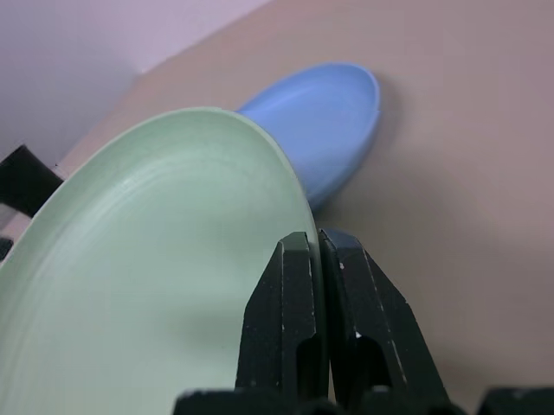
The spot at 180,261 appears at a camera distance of 157 millimetres.
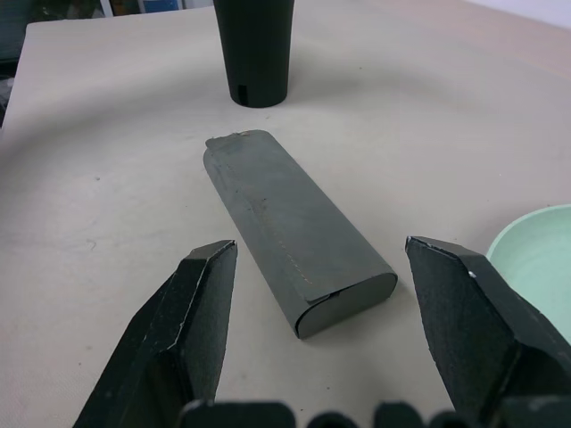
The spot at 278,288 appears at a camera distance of 163 millimetres.
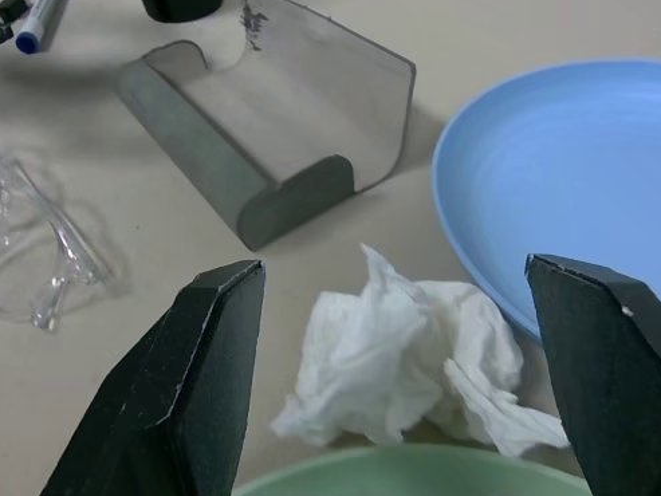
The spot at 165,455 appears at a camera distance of 63 millimetres.
